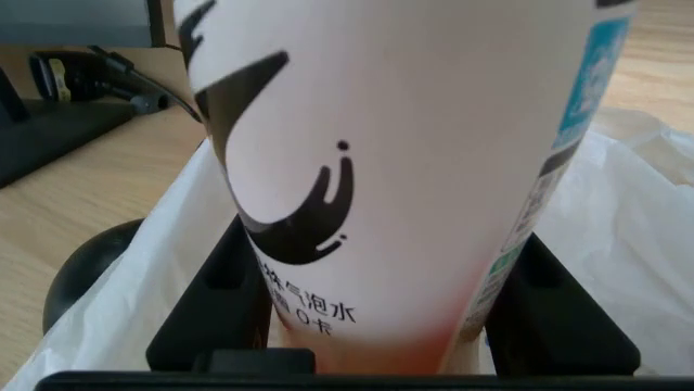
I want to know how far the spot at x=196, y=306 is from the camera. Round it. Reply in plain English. Somewhere near 7 centimetres.
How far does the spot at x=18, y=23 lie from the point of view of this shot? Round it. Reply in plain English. Roughly 28 centimetres.
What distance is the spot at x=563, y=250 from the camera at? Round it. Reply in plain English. I'd estimate 19 centimetres.
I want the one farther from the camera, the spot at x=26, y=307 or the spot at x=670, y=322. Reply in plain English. The spot at x=26, y=307, by depth.
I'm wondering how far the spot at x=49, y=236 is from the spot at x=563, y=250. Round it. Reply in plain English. They're about 33 centimetres apart.
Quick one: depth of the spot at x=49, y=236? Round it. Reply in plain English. It's roughly 24 centimetres from the lens.
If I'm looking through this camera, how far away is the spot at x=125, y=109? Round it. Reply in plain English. The depth is 41 centimetres.
